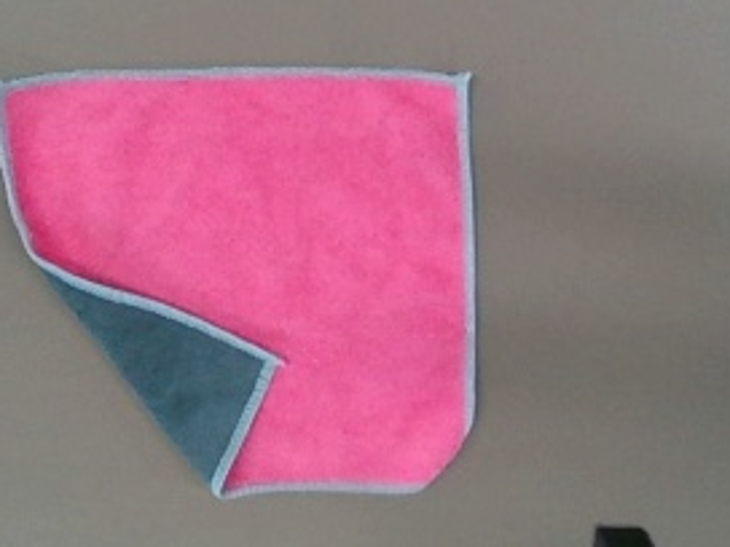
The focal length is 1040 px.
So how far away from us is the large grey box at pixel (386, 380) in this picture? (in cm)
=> no large grey box in this image
